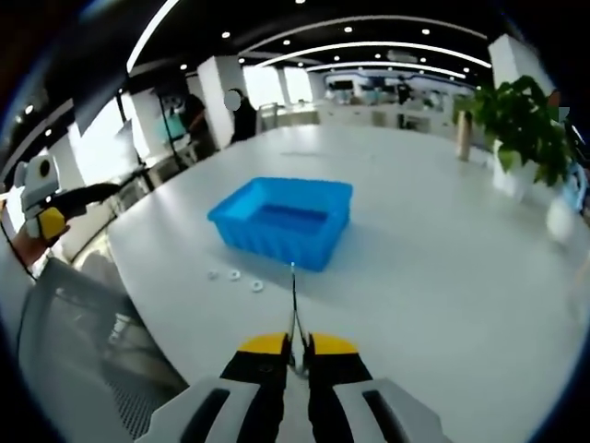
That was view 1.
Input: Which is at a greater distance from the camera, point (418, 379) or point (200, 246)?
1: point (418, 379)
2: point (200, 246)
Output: 2
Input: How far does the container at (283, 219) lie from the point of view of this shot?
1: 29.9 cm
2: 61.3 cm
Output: 1
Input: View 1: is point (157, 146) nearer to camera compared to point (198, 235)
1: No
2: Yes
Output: 1
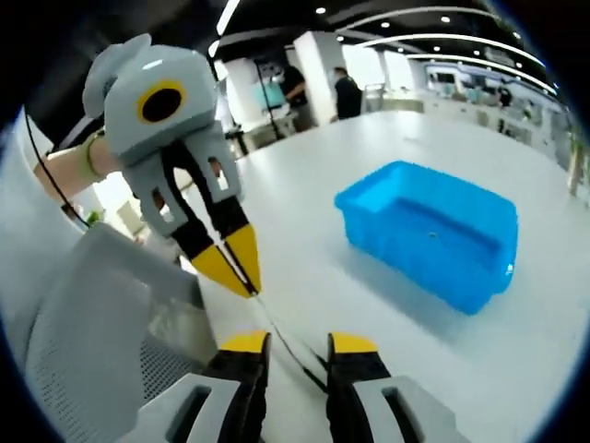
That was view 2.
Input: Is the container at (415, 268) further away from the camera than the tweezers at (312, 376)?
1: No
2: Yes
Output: 2
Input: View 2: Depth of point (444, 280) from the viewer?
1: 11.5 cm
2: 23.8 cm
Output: 1
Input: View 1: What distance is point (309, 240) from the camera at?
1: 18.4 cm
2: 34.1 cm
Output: 1
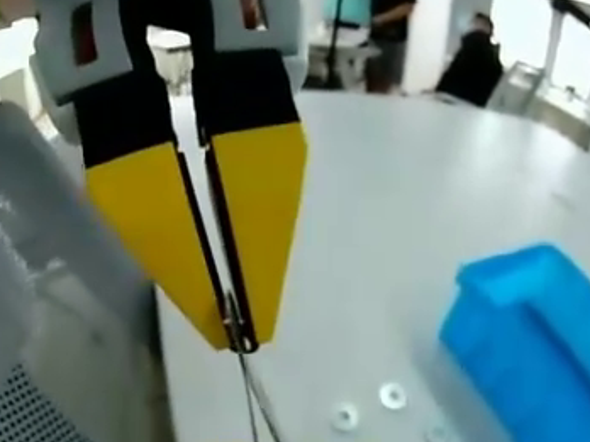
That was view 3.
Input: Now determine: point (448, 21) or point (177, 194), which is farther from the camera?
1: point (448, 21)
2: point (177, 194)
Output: 1
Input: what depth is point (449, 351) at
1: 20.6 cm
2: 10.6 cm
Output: 1
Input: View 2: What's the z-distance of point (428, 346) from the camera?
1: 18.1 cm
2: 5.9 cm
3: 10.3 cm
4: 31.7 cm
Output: 3
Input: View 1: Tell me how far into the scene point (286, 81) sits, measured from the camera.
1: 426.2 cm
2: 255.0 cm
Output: 1
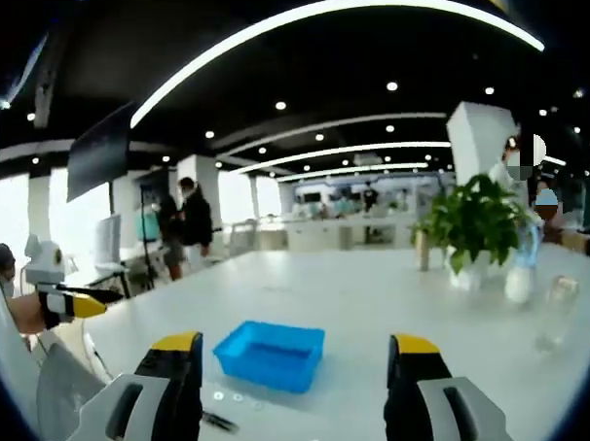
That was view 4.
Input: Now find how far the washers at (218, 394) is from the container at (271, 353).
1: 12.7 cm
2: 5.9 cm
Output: 1
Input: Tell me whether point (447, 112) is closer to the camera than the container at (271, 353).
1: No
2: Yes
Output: 1
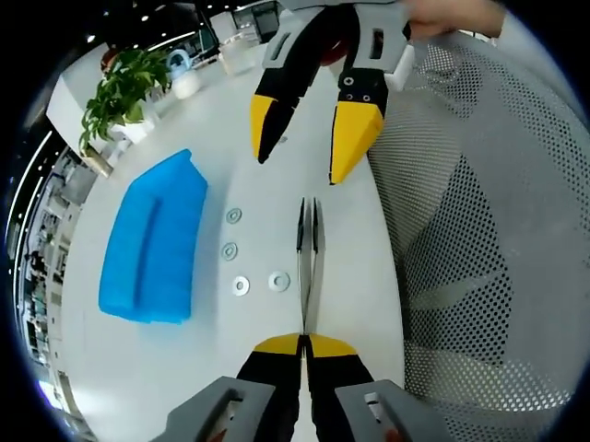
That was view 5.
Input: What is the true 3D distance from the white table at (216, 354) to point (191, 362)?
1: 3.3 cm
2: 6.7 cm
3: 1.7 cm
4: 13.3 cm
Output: 1
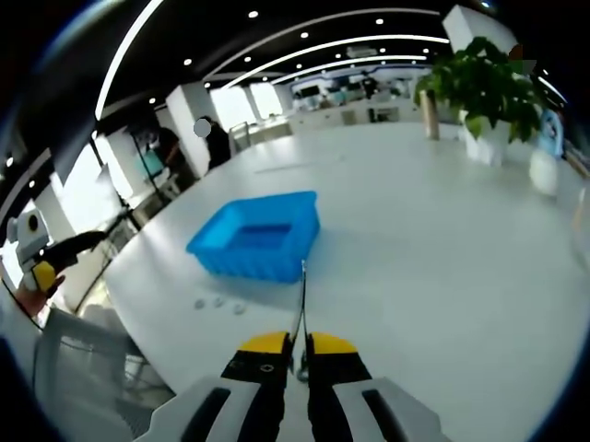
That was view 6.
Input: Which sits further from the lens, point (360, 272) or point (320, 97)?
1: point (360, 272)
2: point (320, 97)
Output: 2
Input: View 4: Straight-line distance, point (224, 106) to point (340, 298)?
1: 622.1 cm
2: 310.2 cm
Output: 2
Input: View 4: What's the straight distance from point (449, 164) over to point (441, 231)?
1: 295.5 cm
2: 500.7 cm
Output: 2
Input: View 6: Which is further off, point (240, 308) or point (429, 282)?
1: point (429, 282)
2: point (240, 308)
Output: 2
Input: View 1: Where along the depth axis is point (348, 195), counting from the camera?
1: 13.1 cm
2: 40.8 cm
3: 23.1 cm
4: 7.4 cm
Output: 3
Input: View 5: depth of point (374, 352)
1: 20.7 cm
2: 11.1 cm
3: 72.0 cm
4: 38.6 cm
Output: 2
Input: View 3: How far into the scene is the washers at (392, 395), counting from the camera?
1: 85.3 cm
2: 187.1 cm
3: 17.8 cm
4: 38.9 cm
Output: 3
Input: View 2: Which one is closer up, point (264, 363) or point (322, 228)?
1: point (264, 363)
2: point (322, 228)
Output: 1
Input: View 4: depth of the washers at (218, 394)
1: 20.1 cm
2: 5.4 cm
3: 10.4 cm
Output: 1
